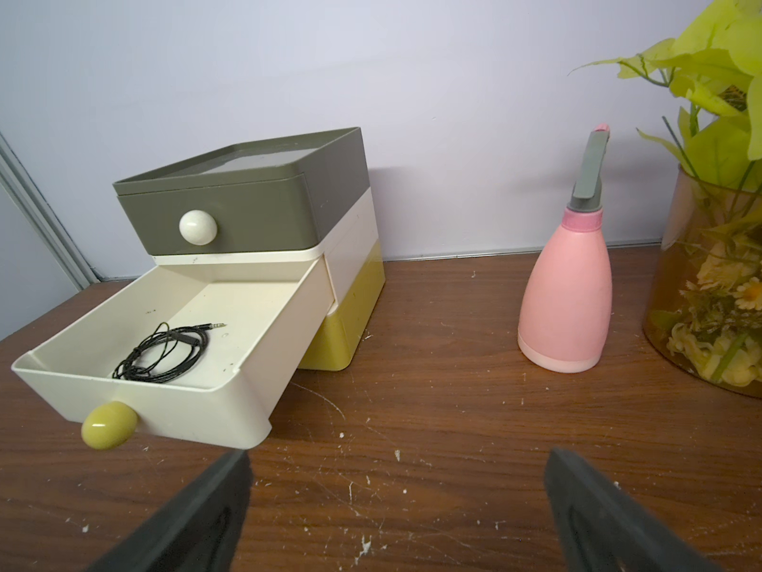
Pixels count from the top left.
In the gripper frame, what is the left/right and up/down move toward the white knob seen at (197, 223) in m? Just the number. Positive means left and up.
+0.173, +0.008
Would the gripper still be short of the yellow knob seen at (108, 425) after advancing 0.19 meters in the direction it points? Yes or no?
no
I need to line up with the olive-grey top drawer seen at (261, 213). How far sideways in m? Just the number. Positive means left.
+0.114
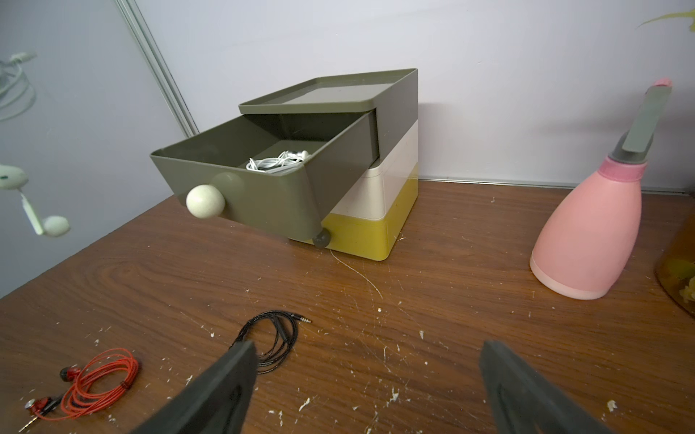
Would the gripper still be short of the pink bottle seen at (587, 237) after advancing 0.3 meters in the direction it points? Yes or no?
no
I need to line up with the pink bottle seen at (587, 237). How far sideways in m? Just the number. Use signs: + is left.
-0.237
